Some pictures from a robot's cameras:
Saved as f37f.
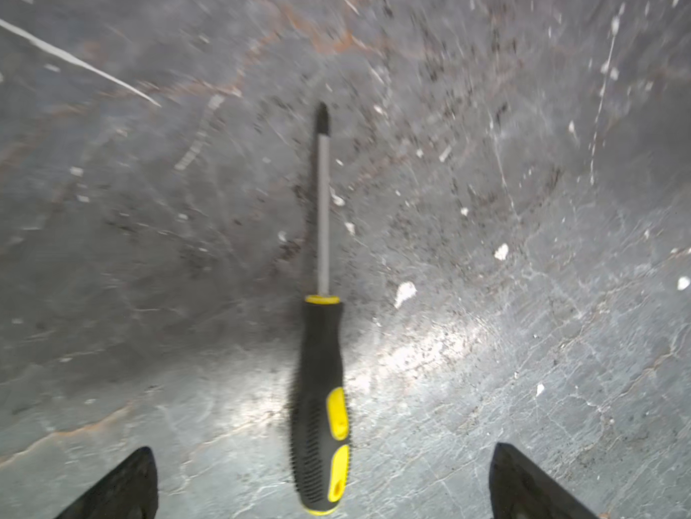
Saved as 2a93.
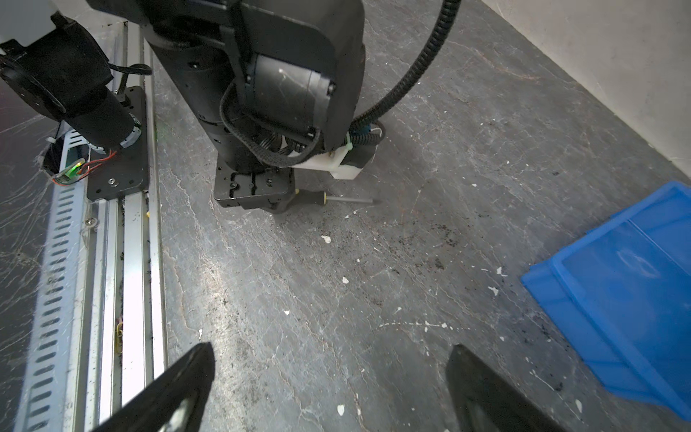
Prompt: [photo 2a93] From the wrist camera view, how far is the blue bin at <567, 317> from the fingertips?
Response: around 10.9 inches

